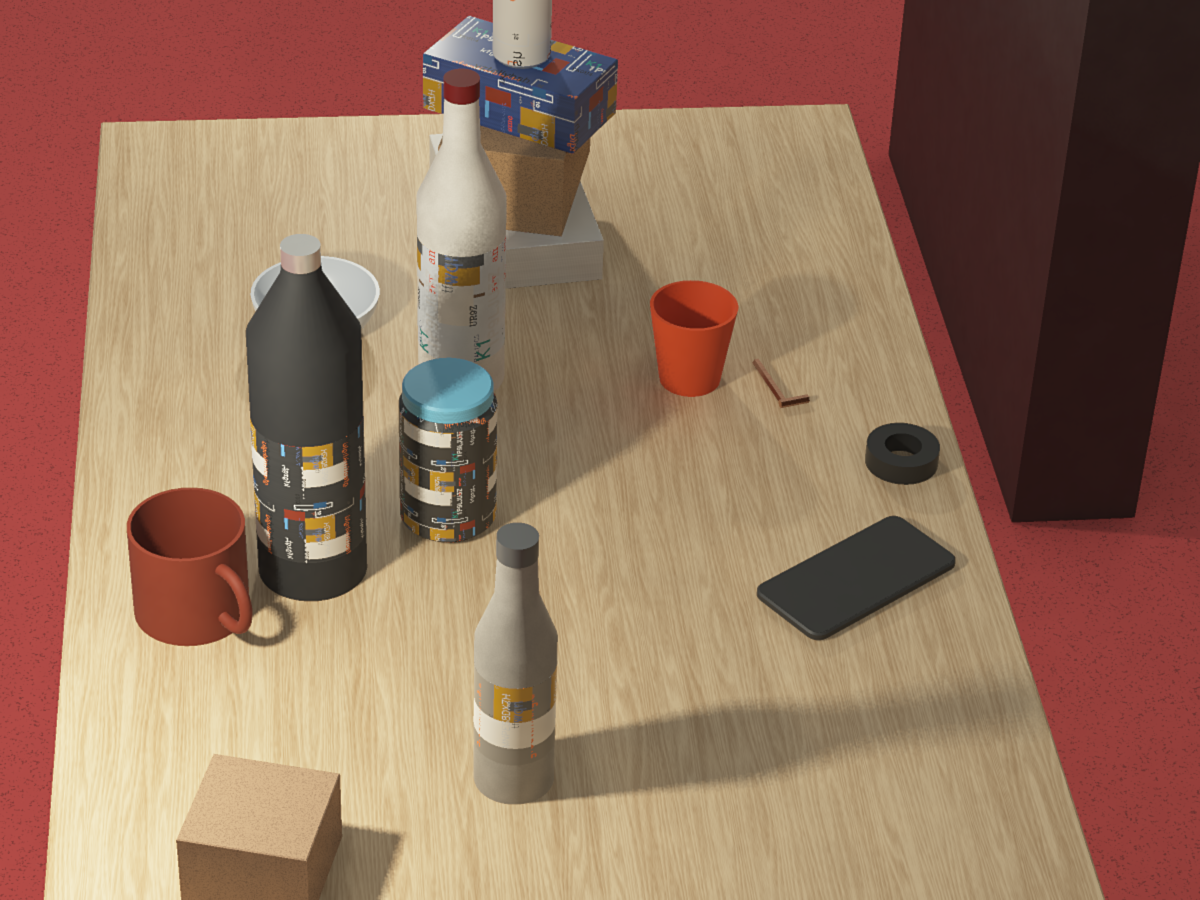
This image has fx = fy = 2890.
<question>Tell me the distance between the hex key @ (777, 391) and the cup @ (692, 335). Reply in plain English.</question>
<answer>Around 0.10m, point to point.</answer>
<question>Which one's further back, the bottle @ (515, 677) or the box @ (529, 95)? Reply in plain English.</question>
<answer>The box, I'd say.</answer>
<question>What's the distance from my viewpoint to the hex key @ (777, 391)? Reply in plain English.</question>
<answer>2.54m or so.</answer>
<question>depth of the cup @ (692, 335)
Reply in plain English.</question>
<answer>It's roughly 2.49m from the lens.</answer>
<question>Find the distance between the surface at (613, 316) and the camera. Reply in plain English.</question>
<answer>I'd say 2.64m.</answer>
